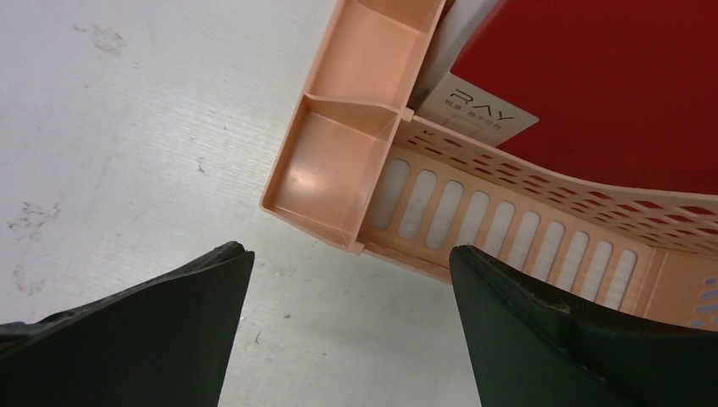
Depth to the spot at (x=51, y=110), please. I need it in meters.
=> It's 0.271 m away.
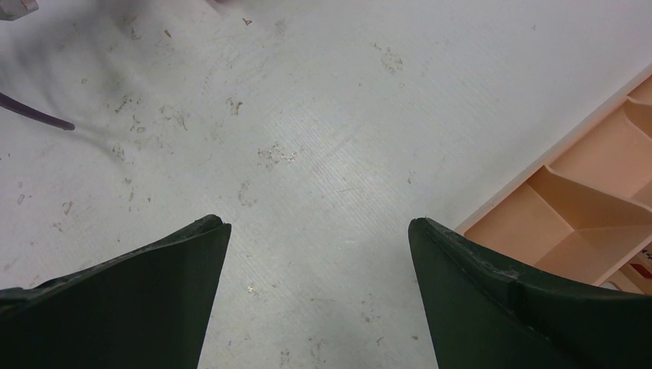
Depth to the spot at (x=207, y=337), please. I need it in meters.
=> It's 0.301 m away.
